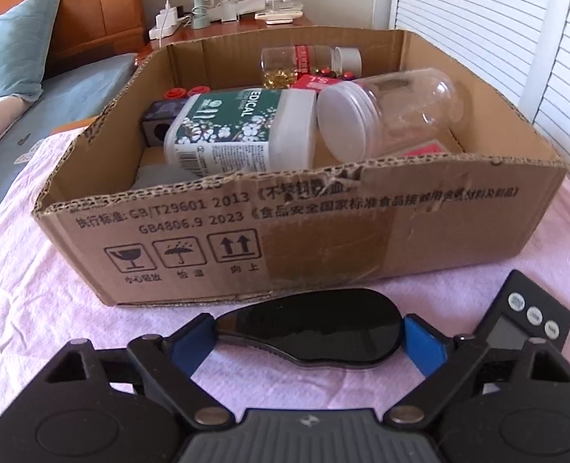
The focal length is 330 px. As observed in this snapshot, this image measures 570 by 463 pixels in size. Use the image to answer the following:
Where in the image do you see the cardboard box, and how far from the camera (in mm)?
[313,226], 130 mm

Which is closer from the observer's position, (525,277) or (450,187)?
(450,187)

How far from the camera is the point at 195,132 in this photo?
0.570 feet

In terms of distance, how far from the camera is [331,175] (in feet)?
0.373

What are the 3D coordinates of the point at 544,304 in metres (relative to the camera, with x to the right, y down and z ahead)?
(0.146, 0.041, 0.142)

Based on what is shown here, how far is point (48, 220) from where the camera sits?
4.40 inches

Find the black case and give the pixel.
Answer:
(317,328)

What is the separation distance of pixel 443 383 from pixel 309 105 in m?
0.160

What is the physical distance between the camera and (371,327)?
0.445ft

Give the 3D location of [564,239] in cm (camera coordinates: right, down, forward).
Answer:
(20.8, 0.4, 18.2)

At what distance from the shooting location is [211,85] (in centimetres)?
31.7

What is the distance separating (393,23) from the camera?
99.7 centimetres

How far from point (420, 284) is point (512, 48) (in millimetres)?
629

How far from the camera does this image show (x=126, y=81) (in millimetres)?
709

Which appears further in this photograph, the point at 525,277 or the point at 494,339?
the point at 525,277

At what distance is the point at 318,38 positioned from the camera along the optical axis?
0.289 meters

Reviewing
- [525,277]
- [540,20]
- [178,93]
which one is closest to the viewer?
[525,277]

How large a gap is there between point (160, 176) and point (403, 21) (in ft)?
3.714

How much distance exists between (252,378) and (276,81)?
0.813 ft
